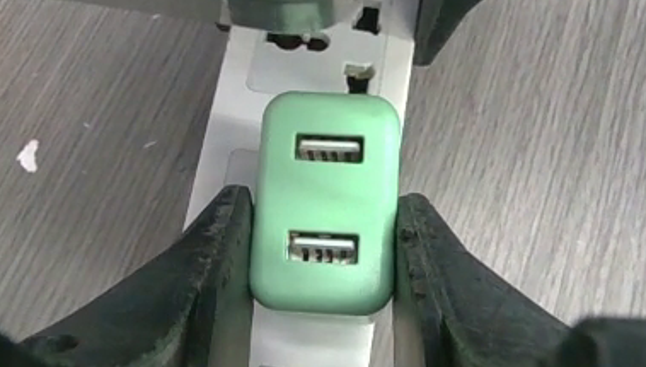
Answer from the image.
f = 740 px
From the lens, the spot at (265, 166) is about 13.5 cm away.
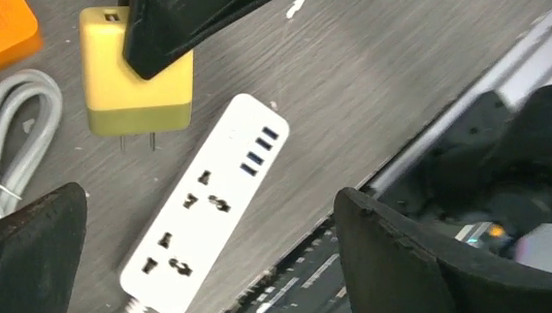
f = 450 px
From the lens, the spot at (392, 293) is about 10.6 cm away.
